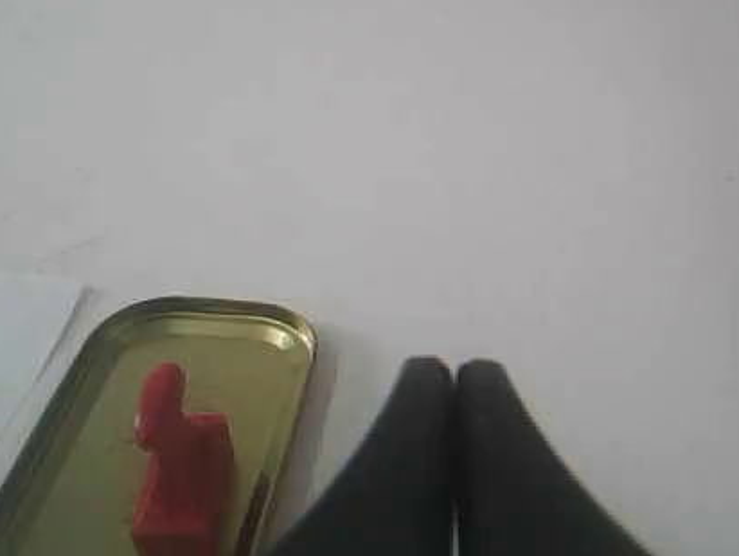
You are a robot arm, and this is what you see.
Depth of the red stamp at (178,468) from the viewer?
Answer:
29.2 cm
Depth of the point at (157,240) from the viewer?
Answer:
40.4 cm
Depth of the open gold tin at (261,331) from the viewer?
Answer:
35.8 cm
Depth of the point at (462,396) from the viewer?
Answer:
10.1 cm
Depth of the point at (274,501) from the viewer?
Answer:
30.3 cm
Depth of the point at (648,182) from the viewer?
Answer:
41.4 cm
